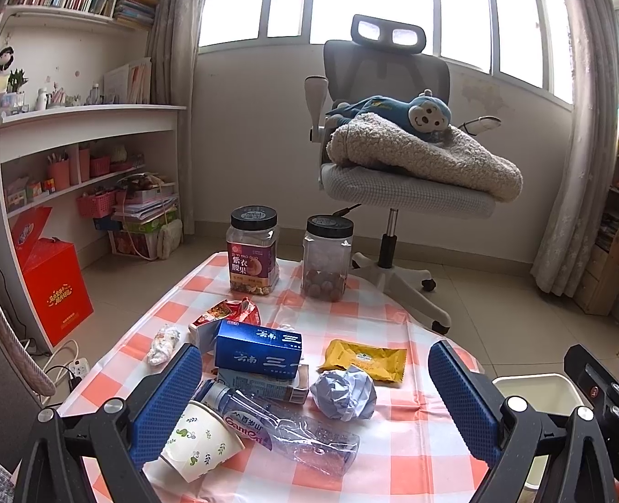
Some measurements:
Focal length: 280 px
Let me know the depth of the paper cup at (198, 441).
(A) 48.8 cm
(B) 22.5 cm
(B) 22.5 cm
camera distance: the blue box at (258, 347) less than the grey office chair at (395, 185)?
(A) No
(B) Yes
(B) Yes
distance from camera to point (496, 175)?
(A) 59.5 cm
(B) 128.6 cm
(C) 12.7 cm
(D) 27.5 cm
(A) 59.5 cm
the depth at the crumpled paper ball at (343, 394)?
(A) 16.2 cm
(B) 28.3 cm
(B) 28.3 cm
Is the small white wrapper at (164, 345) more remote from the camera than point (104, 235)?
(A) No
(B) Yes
(A) No
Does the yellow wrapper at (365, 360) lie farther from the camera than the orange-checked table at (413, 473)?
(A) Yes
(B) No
(A) Yes
